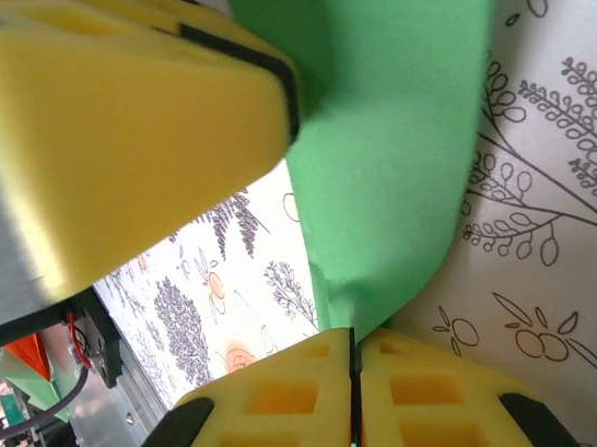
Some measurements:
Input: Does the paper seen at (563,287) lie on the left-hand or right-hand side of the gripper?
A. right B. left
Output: A
